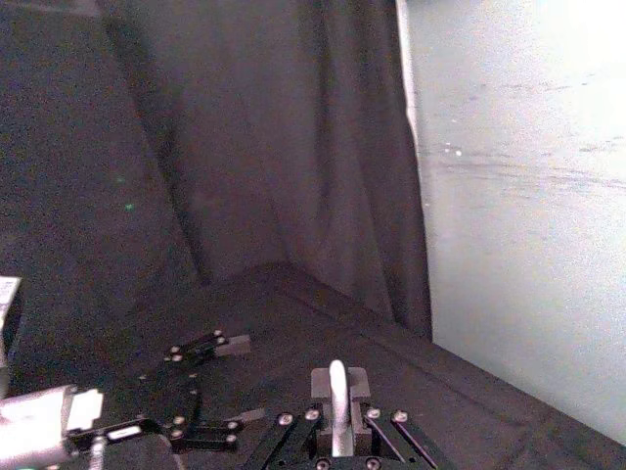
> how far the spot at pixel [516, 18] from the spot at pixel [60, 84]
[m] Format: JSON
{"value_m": 0.692}
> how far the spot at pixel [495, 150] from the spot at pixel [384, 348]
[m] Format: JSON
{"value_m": 0.394}
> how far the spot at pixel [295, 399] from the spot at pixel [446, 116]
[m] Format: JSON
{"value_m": 0.558}
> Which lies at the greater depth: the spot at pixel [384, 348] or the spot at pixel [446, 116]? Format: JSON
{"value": "spot at pixel [446, 116]"}
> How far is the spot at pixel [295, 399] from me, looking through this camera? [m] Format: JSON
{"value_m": 0.458}
